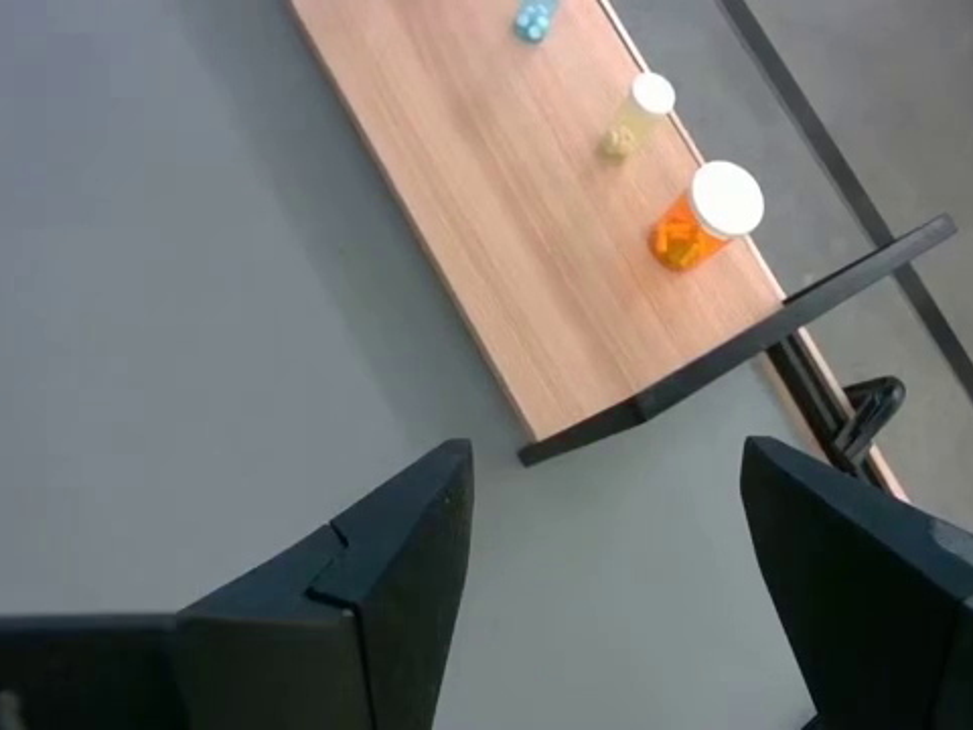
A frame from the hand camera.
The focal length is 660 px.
the orange bottle near (712,215) real-world length: 72 mm
the orange bottle near (712,215) - width: 37 mm
depth at the pale yellow bottle near (649,102): 374 mm
depth at the orange bottle near (712,215): 361 mm
measured distance the orange bottle near (712,215) to the pale yellow bottle near (649,102): 76 mm
